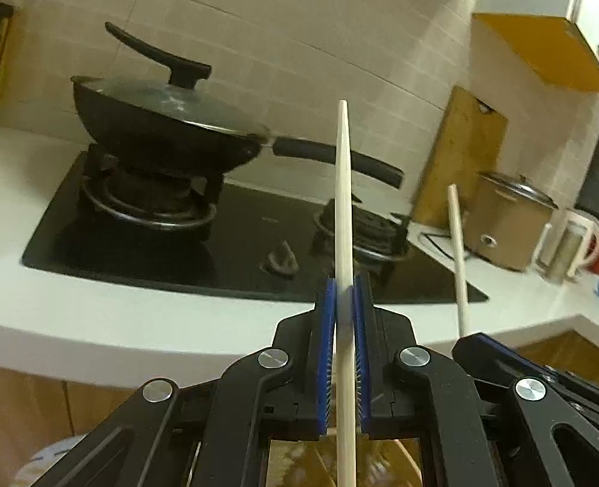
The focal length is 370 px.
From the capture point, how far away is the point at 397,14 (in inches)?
32.34

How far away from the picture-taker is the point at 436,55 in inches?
36.41

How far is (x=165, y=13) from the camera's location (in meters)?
0.64

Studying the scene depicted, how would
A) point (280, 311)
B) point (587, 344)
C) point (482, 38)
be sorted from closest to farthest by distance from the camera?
point (280, 311) → point (587, 344) → point (482, 38)

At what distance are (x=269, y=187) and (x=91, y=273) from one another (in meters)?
0.61

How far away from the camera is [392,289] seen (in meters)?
0.56

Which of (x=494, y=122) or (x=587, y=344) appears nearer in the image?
(x=587, y=344)

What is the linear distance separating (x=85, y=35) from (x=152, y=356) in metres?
0.68

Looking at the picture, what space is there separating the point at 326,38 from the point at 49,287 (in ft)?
2.60

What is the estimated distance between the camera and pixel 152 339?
0.961 ft

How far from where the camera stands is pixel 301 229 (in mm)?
676

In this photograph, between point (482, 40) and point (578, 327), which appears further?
point (482, 40)

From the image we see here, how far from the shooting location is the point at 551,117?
1141 mm

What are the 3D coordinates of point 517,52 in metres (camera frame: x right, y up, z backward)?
(0.764, 0.662, -1.015)

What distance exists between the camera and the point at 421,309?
1.742 ft

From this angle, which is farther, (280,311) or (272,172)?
(272,172)

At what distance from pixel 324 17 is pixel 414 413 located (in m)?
0.90

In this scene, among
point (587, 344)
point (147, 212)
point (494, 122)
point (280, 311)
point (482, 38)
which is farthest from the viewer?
point (494, 122)

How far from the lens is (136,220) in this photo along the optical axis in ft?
1.50

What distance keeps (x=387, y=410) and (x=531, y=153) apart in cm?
150.1

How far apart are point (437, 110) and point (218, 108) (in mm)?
791

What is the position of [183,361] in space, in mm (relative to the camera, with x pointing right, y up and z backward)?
(-100, -102, -298)

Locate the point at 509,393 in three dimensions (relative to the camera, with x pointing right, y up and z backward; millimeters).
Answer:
(42, -33, -65)
